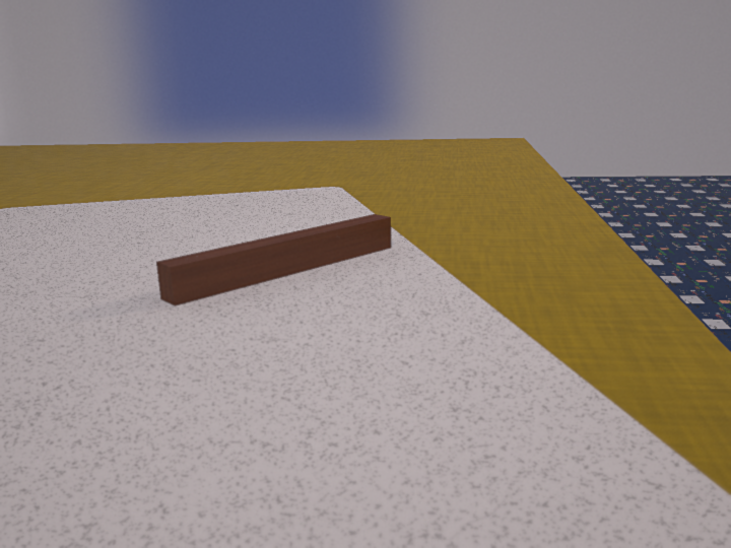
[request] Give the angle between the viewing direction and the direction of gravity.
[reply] 73°
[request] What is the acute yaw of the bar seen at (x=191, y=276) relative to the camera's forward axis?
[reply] 48°
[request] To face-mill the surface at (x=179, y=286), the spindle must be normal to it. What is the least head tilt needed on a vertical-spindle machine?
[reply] 90°
